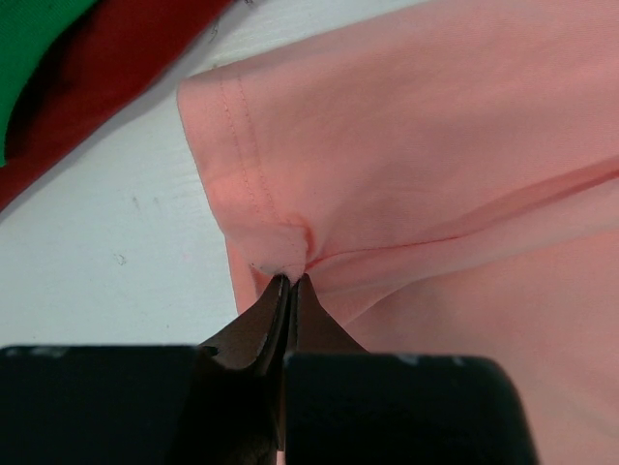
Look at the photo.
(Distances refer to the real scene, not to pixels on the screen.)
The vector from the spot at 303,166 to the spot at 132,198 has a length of 8.7 cm.
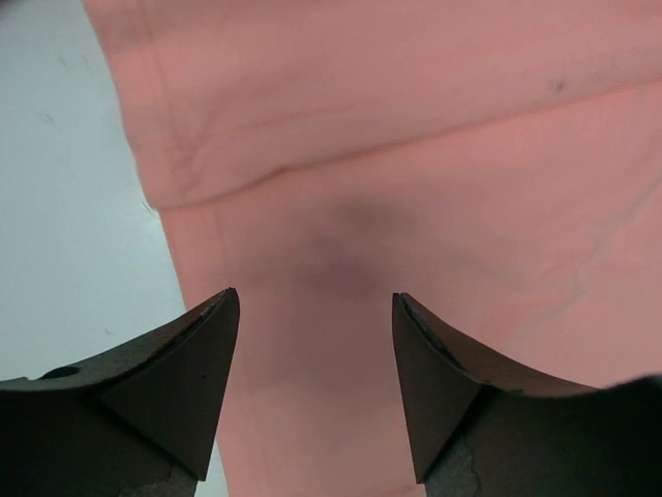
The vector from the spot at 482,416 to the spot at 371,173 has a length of 17.6 cm.
